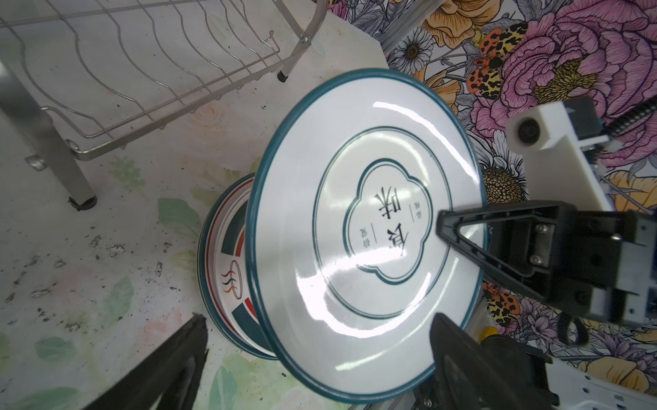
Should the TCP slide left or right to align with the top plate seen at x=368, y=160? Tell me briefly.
Hmm, right.
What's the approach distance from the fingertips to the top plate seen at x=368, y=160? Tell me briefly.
Roughly 8.0cm.
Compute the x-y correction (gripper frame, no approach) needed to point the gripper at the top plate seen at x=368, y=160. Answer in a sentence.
Shift 3.2cm to the right and 4.2cm up.
